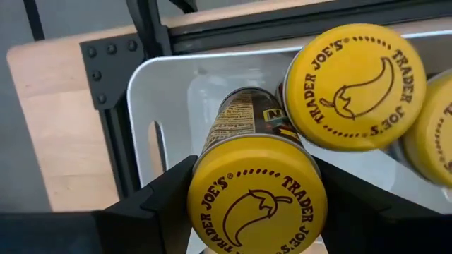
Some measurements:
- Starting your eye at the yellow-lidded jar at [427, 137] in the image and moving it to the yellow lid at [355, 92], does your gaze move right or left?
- left
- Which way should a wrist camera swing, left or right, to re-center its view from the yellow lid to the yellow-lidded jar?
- right
